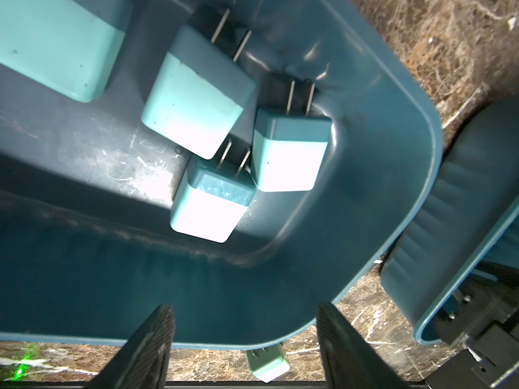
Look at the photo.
The side-to-side move that centers the gripper on the teal bin located at 64,255 is 0.101 meters left.
Along the camera's viewing axis, the teal bin located at 64,255 is 0.123 meters out.
